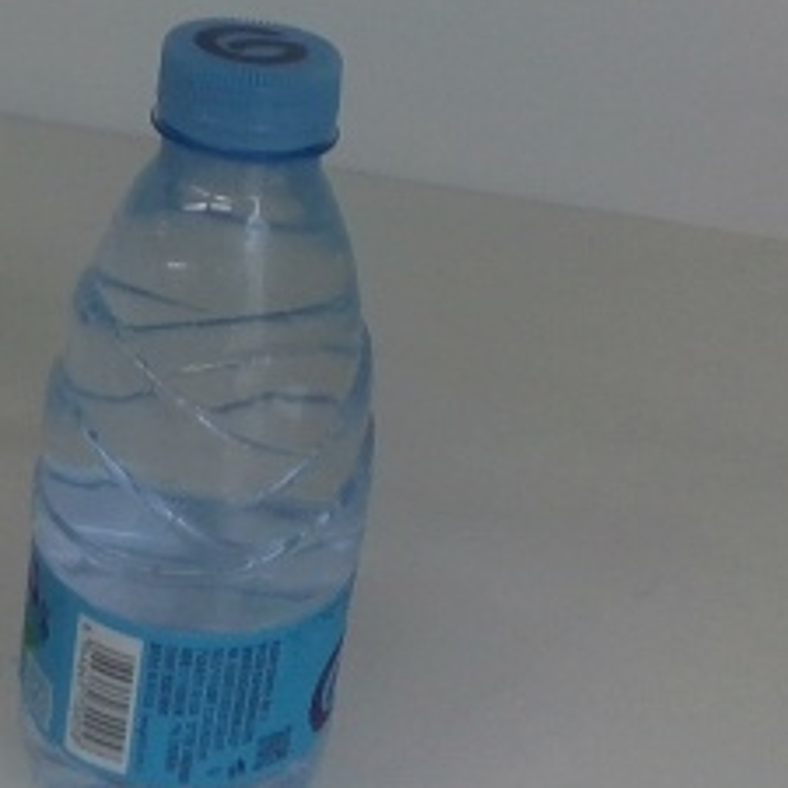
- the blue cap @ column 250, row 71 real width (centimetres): 3
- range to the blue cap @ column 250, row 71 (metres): 0.27
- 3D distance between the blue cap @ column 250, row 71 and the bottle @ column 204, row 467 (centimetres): 7
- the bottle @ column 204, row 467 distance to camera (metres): 0.28
